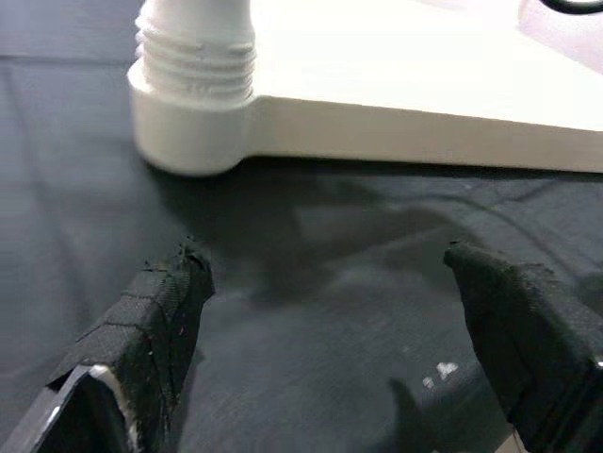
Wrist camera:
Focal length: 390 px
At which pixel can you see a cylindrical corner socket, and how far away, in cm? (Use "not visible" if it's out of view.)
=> (x=194, y=133), 17cm
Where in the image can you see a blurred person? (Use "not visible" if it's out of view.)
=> not visible
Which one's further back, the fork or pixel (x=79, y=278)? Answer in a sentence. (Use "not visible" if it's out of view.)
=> not visible
